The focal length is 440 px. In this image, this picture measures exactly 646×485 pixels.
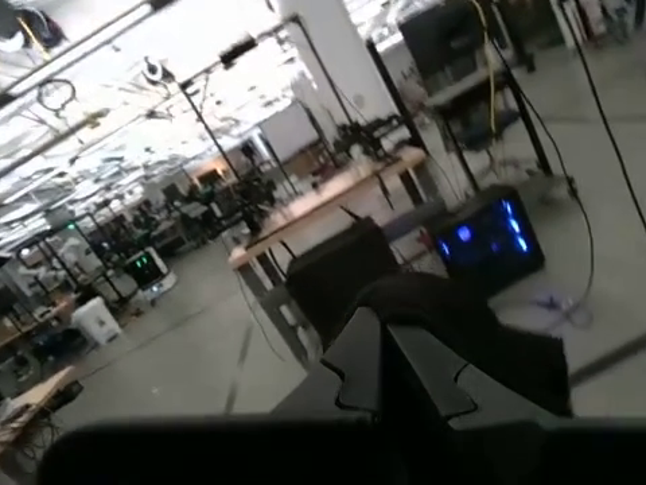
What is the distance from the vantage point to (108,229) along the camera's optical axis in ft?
16.079

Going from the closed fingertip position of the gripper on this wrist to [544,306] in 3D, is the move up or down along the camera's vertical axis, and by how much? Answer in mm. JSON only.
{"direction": "down", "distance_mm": 277}

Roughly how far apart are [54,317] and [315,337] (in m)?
3.850

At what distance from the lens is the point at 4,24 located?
117.27 inches

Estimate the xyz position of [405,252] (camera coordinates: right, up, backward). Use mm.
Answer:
(491, -60, -2568)

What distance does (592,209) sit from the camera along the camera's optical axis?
2513mm

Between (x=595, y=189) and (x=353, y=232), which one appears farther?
(x=595, y=189)

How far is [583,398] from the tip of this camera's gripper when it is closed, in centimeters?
169.1

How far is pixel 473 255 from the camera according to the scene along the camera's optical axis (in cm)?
229.4

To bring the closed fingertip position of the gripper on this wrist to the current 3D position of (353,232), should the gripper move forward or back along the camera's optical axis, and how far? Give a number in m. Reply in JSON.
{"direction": "forward", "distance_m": 2.126}

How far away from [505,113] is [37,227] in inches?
189.27

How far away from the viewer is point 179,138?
182.37 inches

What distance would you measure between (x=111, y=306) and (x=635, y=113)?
218.80 inches

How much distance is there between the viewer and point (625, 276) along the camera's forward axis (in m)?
1.866

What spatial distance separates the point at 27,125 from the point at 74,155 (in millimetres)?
477

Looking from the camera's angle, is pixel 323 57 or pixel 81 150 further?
pixel 81 150

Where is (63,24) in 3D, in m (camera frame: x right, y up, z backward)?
(-1.906, 1.601, -3.256)

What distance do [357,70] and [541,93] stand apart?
2720 millimetres

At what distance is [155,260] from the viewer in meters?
5.031

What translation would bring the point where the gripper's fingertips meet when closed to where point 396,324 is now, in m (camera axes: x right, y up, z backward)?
(0.002, 0.003, 0.016)

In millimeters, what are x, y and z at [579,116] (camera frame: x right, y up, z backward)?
(2466, 1211, -4090)

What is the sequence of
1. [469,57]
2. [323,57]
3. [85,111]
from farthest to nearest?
[85,111]
[323,57]
[469,57]

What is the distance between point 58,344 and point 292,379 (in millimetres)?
3767

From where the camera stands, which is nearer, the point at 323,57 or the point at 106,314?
the point at 323,57

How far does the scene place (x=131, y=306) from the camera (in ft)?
16.948

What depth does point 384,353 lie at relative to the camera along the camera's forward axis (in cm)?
8.1

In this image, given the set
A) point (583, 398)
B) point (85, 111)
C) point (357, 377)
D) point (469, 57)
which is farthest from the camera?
point (85, 111)
